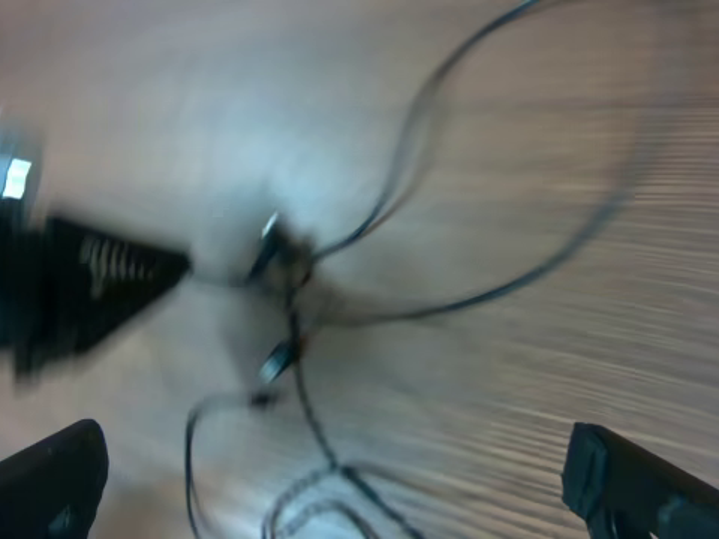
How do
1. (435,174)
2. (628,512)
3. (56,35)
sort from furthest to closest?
(56,35)
(435,174)
(628,512)

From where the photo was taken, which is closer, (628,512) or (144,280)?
(628,512)

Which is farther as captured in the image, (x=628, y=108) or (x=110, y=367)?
(x=110, y=367)

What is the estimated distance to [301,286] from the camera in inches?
13.50

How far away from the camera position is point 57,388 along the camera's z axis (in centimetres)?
45.4

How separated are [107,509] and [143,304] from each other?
26.0cm

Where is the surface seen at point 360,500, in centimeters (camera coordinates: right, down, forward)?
(0.0, 15.1, 31.7)

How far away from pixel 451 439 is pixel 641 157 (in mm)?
189

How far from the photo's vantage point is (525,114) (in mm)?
284

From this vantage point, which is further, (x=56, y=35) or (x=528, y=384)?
(x=56, y=35)

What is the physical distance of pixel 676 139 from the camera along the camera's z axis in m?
0.253

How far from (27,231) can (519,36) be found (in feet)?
0.940

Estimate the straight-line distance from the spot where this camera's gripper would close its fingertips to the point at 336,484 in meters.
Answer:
0.255

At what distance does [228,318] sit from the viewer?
36.9 cm

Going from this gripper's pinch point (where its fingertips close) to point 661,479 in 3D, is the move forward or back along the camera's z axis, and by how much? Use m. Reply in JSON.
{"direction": "back", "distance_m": 0.023}

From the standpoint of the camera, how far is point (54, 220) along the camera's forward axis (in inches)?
9.47

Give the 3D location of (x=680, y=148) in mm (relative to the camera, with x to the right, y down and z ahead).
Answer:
(164, -62, 252)

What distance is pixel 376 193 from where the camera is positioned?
322 millimetres

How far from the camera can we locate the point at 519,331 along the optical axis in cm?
28.1

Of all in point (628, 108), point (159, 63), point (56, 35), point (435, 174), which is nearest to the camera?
point (628, 108)

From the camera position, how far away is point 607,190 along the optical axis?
265 millimetres

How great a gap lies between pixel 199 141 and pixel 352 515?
0.994 ft

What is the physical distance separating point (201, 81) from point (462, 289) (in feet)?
0.889

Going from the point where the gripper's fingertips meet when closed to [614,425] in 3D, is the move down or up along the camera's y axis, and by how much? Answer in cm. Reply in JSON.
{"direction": "down", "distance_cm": 4.8}

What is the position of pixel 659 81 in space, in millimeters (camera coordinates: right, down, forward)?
(157, -98, 257)

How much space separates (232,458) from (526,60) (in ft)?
1.104

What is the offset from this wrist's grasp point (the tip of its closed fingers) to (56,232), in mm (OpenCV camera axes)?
(-150, -53, 143)
